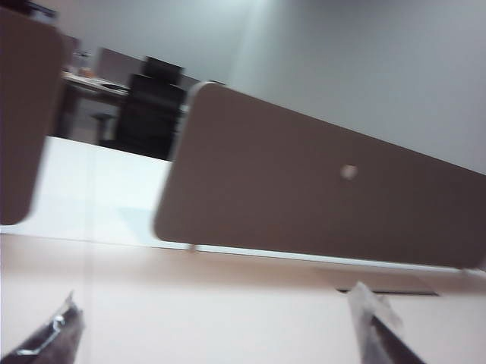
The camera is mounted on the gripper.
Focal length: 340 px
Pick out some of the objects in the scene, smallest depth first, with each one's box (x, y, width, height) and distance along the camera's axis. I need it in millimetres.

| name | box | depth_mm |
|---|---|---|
| brown desk divider panel | [0, 8, 64, 216] | 495 |
| white desk | [1, 137, 485, 227] | 542 |
| brown desk divider panel | [155, 83, 331, 184] | 708 |
| black office chair | [92, 58, 93, 102] | 2865 |
| white desk | [62, 72, 66, 26] | 3399 |
| brown desk divider panel | [95, 48, 49, 38] | 3863 |

